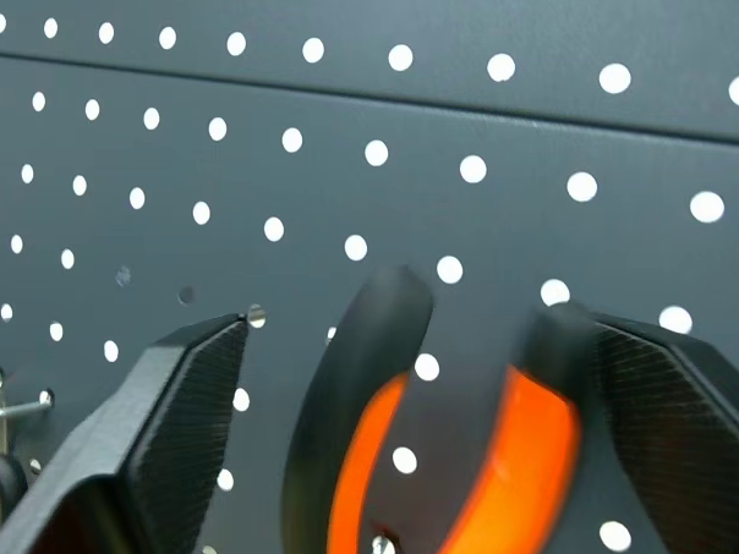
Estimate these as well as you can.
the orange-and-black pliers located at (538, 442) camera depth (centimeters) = 10.3
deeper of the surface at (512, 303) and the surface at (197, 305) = surface at (197, 305)
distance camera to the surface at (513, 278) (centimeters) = 11.3
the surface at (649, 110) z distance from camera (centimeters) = 10.5
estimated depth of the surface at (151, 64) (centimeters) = 15.4
